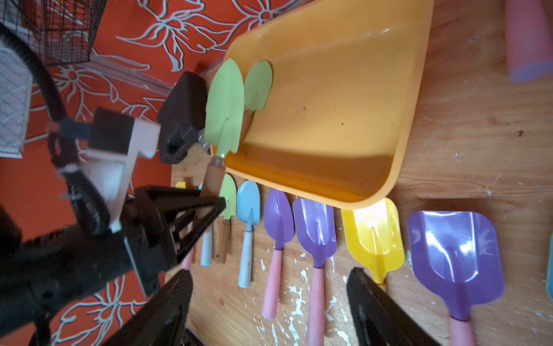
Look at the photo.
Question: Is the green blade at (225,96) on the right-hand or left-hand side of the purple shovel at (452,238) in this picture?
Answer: left

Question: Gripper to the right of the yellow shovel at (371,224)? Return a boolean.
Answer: False

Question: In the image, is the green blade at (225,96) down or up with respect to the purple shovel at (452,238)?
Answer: up

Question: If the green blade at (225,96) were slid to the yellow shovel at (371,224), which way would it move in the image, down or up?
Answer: down

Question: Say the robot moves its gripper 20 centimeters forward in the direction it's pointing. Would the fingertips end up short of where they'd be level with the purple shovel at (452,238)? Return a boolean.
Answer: False

